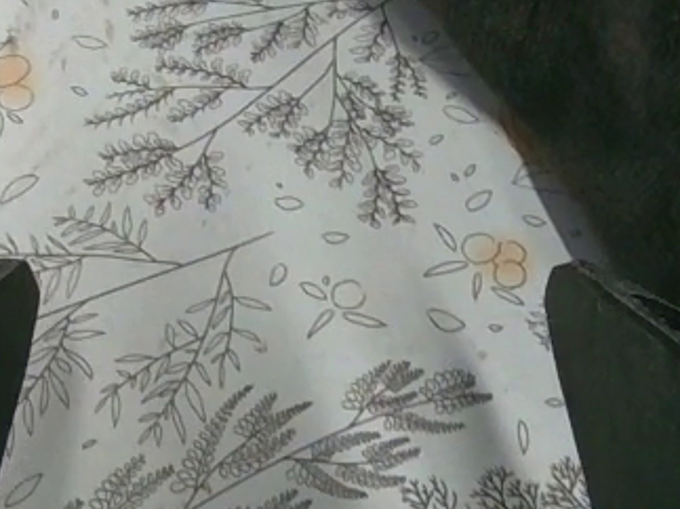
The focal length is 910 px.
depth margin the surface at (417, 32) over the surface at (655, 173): 7.8 cm
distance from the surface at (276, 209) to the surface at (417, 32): 7.5 cm
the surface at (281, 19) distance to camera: 26.4 cm
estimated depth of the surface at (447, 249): 23.4 cm
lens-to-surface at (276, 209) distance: 23.3 cm
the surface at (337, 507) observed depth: 20.1 cm
